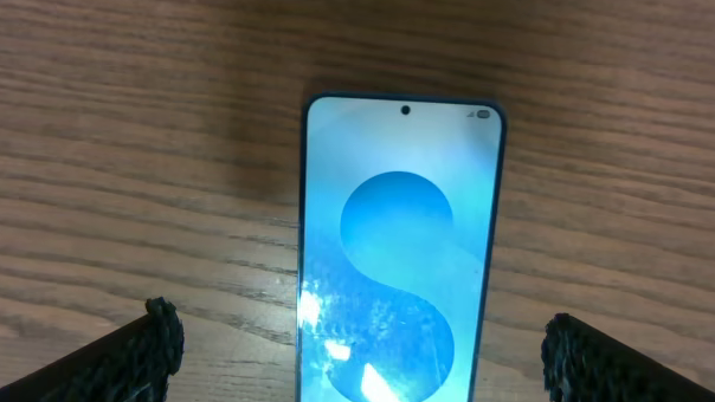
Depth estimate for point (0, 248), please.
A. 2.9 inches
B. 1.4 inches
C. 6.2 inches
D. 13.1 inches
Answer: C
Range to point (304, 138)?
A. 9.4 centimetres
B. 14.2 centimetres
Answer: B
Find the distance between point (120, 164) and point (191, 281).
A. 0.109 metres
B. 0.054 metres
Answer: B
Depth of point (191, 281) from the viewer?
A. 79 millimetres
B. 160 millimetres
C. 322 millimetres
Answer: B
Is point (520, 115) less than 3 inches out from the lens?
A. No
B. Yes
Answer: A
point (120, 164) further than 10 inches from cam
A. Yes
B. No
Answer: B
